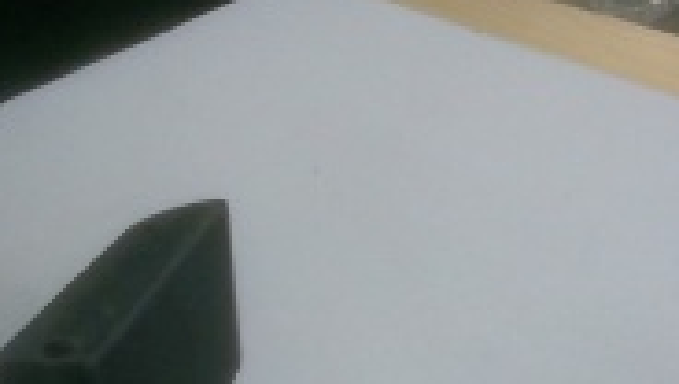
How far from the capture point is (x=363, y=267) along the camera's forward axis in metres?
0.352

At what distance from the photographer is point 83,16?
49.36 inches

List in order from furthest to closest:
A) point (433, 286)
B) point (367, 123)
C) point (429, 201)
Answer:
point (367, 123) > point (429, 201) > point (433, 286)

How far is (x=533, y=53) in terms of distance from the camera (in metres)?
0.475

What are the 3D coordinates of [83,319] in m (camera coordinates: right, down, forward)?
(-0.022, 0.011, 0.074)

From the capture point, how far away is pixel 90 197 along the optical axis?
0.438 metres

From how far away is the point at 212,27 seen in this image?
23.03 inches

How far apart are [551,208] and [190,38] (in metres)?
0.316

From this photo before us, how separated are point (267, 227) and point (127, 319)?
12.48 inches

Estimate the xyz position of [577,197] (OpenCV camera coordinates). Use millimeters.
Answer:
(111, 3, 361)

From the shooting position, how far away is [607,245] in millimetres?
332

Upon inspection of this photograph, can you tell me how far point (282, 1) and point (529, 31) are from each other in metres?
0.184

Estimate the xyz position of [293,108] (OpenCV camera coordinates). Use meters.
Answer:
(-0.025, -0.048, 0.475)

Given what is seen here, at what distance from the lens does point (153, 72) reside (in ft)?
1.783

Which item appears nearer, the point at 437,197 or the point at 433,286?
the point at 433,286

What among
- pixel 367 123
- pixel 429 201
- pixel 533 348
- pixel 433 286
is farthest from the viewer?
pixel 367 123

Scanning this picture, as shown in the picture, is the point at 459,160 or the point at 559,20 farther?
the point at 559,20

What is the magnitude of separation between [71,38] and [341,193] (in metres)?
0.967

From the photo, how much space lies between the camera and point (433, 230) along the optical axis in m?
0.362

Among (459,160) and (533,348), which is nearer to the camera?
(533,348)

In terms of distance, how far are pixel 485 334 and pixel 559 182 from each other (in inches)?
3.99

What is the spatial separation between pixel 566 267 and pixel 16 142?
1.105 ft

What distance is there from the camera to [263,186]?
16.41 inches
